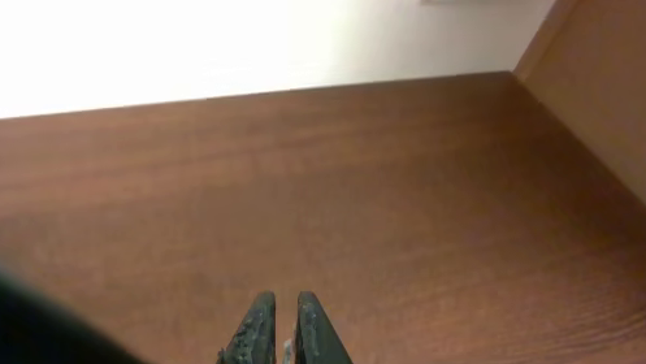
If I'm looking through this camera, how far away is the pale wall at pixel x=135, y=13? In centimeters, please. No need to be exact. 43
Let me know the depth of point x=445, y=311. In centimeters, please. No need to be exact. 43
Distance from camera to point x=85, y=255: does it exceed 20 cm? Yep
